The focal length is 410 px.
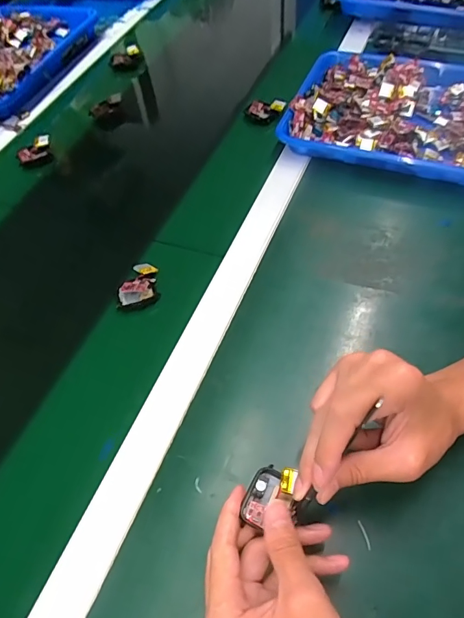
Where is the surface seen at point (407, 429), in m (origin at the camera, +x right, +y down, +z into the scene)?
(0.113, 0.080, 0.244)

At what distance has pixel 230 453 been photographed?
0.339 meters

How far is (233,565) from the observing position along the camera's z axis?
225 mm

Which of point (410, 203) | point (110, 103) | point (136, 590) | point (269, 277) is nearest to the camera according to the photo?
point (136, 590)

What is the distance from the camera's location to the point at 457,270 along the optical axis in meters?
0.455

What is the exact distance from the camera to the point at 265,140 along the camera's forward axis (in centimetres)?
69.9

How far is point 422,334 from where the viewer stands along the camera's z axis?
1.320 feet

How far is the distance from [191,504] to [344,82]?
61.4cm

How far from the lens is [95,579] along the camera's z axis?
280 millimetres

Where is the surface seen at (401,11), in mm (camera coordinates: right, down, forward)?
(290, -476, 795)

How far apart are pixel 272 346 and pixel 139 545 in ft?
0.708

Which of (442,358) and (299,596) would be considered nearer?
(299,596)

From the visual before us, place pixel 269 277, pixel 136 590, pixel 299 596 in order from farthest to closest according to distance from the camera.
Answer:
1. pixel 269 277
2. pixel 136 590
3. pixel 299 596

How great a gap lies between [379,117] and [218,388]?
1.406ft

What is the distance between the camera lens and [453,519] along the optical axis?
0.286 meters

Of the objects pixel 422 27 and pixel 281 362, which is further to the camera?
pixel 422 27

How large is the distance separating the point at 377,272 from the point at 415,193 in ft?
0.490

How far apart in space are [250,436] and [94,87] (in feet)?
3.100

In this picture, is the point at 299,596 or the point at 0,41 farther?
the point at 0,41

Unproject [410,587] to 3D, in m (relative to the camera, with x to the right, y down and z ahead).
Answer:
(0.130, 0.204, 0.254)

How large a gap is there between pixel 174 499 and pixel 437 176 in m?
0.488

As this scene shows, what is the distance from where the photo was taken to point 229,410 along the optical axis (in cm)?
36.0

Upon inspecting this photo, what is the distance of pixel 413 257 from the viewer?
0.471 m
